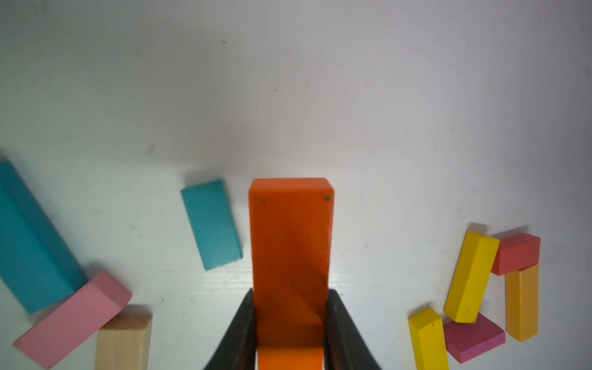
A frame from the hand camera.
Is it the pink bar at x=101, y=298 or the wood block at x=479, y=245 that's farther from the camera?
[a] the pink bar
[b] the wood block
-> b
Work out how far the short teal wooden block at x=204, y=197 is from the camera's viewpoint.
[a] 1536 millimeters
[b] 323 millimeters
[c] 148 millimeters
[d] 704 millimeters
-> c
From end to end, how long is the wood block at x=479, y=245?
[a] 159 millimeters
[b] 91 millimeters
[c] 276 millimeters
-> b
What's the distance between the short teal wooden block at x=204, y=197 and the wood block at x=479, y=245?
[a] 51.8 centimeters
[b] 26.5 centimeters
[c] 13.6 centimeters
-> b
